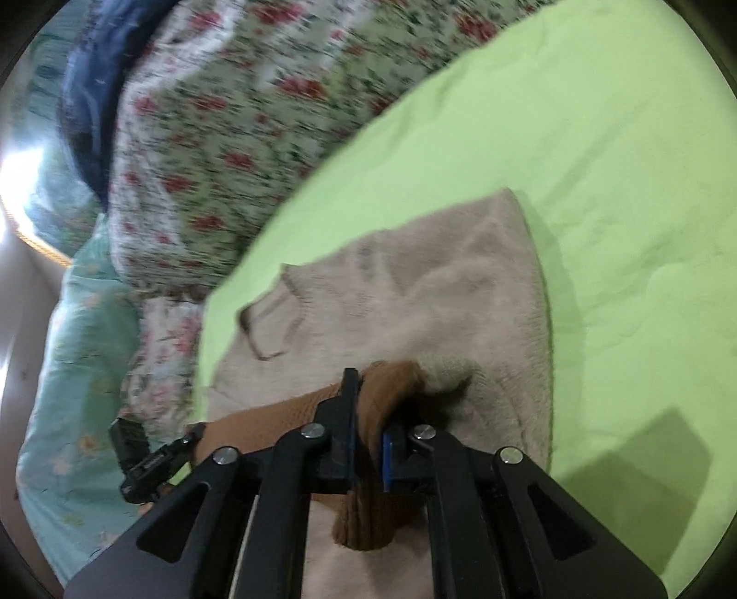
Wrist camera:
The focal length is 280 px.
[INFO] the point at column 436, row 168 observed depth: 182mm
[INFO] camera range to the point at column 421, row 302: 153mm
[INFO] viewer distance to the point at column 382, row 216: 215mm
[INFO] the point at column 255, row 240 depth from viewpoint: 440mm
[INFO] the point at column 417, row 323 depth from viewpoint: 148mm
